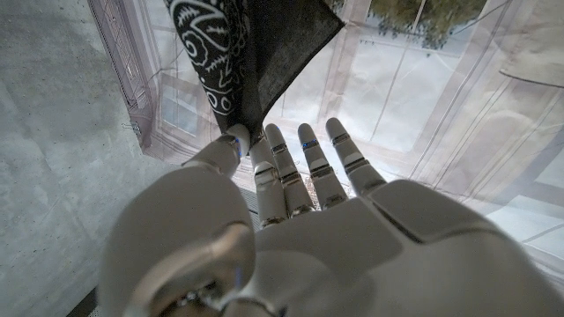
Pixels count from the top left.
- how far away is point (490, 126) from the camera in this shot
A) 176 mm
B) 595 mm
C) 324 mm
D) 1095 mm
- C
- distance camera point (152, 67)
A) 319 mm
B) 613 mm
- B
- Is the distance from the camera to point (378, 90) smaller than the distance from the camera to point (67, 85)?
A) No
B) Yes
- B
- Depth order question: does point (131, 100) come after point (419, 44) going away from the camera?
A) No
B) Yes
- B
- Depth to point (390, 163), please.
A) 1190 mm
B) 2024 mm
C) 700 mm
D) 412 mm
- D
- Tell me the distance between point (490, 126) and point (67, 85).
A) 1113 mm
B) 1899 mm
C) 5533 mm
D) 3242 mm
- A
